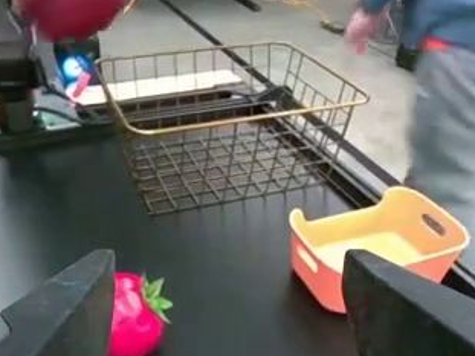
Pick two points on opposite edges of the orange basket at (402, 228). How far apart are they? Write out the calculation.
Real span: about 16.5 cm
Edge pixels: (292, 267), (463, 227)
Span in the image = sqrt((463 - 292)^2 + (267 - 227)^2) = 176 px
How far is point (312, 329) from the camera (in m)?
0.436
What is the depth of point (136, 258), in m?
0.507
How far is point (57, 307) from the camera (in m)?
0.077
